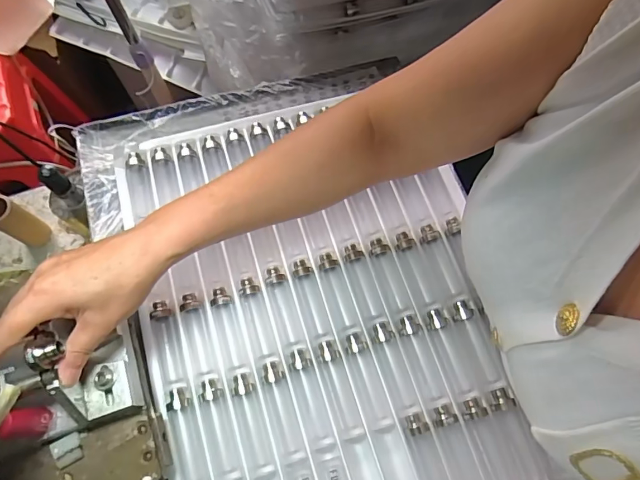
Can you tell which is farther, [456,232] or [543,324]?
[456,232]

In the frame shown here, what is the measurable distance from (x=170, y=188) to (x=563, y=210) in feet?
1.194

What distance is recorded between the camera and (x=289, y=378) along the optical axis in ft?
1.254

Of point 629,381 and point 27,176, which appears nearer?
point 629,381

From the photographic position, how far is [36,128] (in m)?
0.834

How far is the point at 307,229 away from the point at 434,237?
128mm

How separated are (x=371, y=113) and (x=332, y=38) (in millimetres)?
317

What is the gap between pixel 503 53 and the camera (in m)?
0.262

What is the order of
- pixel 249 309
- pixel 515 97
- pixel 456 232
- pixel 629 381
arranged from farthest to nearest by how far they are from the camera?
pixel 456 232
pixel 249 309
pixel 515 97
pixel 629 381

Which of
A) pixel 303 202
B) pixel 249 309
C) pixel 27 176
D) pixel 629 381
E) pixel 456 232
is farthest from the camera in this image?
pixel 27 176

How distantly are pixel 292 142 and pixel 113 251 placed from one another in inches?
5.98

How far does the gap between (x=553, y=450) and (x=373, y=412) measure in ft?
0.465

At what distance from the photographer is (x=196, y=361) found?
38.6cm

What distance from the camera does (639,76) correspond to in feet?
0.697

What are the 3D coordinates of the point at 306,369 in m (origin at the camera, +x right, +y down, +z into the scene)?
(-0.012, 0.117, 0.385)

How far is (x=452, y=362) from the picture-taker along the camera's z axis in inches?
15.46

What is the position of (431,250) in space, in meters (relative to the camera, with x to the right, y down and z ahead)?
(0.115, 0.012, 0.446)

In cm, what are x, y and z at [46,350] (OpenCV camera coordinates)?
(-18.0, 7.3, 28.0)

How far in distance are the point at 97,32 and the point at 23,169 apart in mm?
416

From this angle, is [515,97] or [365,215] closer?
[515,97]

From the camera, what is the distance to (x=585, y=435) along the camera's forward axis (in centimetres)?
25.0

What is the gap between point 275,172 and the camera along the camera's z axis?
33.1cm

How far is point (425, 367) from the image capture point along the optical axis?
389mm
